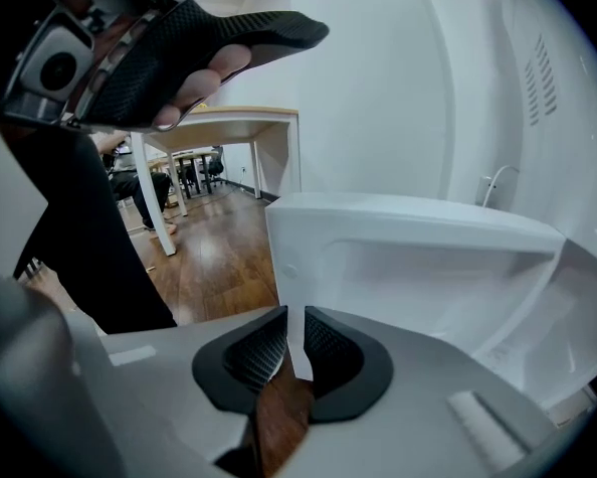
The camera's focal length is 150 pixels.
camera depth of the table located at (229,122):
0.66 m
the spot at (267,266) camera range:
0.63 m
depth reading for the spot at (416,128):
0.22 m
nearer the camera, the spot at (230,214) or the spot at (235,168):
the spot at (230,214)
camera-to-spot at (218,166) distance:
2.97 m
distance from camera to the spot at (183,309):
0.43 m
